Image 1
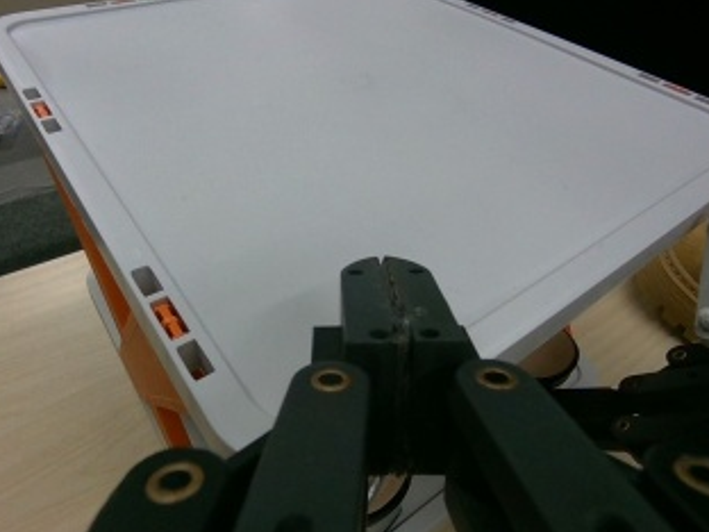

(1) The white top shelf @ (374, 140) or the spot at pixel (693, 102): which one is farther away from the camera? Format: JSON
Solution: {"estimate": "spot at pixel (693, 102)"}
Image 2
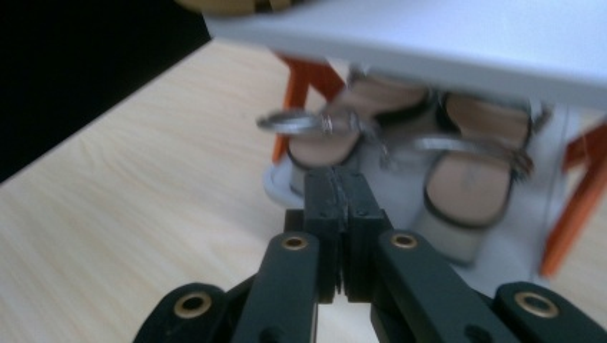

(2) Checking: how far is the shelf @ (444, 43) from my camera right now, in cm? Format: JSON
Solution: {"estimate_cm": 11.7}
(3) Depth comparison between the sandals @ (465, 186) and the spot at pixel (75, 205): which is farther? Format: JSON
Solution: {"estimate": "spot at pixel (75, 205)"}
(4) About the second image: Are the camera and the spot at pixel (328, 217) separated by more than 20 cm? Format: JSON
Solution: {"estimate": false}
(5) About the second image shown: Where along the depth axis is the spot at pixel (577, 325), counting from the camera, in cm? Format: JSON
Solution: {"estimate_cm": 5.0}
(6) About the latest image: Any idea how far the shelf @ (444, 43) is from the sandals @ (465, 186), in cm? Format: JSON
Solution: {"estimate_cm": 11.7}
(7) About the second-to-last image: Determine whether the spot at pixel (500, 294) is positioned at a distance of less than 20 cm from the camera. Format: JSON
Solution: {"estimate": true}
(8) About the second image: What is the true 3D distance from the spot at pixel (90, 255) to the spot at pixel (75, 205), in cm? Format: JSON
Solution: {"estimate_cm": 7.5}
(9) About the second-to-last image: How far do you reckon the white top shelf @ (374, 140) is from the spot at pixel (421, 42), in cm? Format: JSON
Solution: {"estimate_cm": 9.8}
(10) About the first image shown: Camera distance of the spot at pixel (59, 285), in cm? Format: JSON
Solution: {"estimate_cm": 33.0}
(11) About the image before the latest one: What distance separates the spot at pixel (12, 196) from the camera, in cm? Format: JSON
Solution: {"estimate_cm": 133.6}
